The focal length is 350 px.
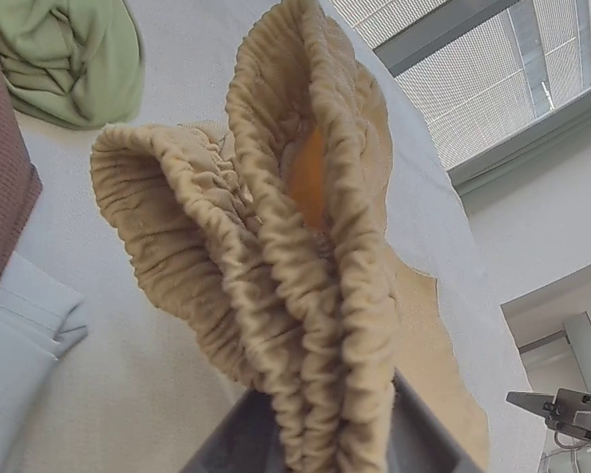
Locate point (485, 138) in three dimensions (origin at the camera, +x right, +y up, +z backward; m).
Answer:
(1.164, 0.569, -1.878)

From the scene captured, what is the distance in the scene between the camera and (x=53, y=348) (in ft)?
0.379

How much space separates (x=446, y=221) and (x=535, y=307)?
6.204 feet

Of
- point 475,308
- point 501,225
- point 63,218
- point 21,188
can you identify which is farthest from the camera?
point 501,225

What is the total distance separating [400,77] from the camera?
4.613ft

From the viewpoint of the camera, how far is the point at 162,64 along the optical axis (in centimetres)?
22.6

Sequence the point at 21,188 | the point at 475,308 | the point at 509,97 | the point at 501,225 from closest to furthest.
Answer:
the point at 21,188 → the point at 475,308 → the point at 509,97 → the point at 501,225

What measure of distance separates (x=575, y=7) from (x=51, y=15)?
1.985 metres

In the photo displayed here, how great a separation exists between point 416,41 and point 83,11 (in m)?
1.477

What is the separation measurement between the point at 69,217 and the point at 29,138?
4.3 cm

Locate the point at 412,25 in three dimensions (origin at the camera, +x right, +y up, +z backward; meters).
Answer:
(0.512, 0.913, -1.277)

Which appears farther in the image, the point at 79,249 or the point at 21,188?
the point at 79,249

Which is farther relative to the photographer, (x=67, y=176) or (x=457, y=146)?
(x=457, y=146)

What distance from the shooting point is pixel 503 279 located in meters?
1.851

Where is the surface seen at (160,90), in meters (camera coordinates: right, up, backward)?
(-0.095, 0.097, -0.217)

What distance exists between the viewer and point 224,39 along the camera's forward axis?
306 mm

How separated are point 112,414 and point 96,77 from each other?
15.6cm

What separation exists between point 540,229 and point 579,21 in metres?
1.174

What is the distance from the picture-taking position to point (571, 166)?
5.405ft

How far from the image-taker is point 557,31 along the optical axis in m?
1.222

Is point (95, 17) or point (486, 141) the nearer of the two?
point (95, 17)

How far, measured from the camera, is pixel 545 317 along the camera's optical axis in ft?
6.930

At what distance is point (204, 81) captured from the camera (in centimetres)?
25.8
